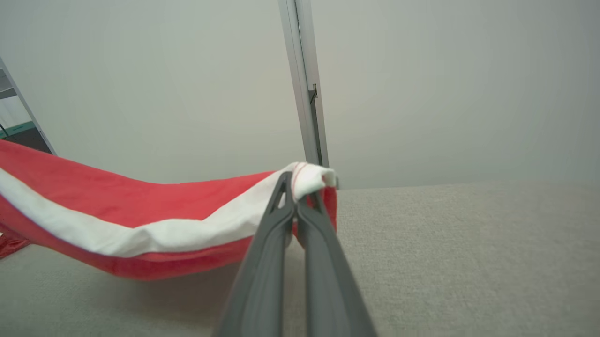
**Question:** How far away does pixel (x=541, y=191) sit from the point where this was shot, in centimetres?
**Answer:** 30.2 centimetres

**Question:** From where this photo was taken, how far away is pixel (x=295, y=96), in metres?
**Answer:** 0.590 metres

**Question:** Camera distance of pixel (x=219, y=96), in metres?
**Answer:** 0.628 metres

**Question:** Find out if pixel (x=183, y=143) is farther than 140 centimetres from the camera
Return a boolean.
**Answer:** False

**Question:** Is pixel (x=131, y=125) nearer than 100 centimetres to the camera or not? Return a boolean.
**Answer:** True

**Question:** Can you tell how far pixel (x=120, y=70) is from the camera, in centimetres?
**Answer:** 64.9 centimetres

